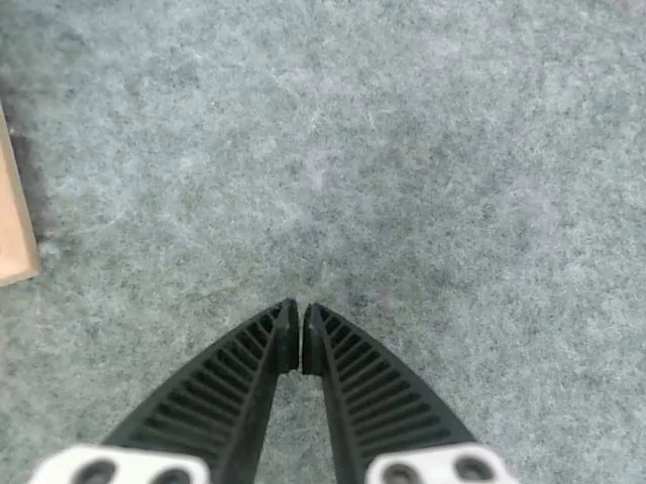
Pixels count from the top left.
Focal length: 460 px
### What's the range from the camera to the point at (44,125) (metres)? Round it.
0.16 metres.

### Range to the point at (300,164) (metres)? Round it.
0.18 metres.

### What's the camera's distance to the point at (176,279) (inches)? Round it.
6 inches.

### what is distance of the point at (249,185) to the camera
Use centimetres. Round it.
17 centimetres.

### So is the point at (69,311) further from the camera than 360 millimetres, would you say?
No.

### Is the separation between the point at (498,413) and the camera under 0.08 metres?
No.

